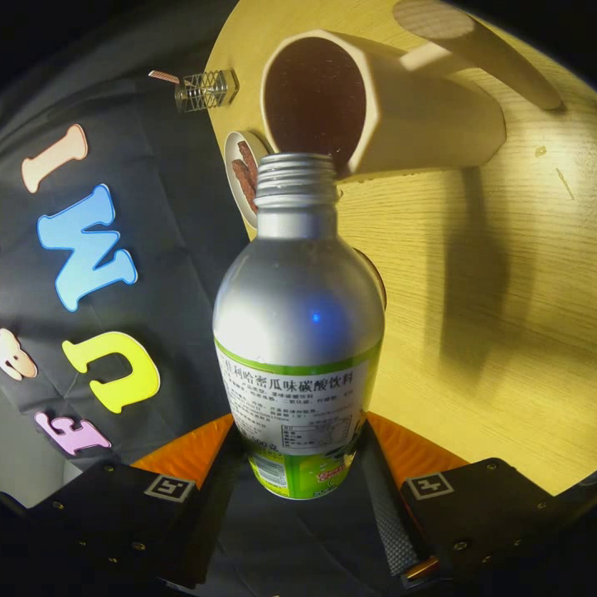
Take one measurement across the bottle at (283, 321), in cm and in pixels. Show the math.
Actual size ≈ 5.7 cm
Opposite edges: (214, 309), (381, 340)
Size in pixels = √((381 - 214)² + (340 - 309)²) = 170 px
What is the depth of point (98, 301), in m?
0.64
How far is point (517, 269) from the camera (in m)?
0.14
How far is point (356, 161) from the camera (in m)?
0.09
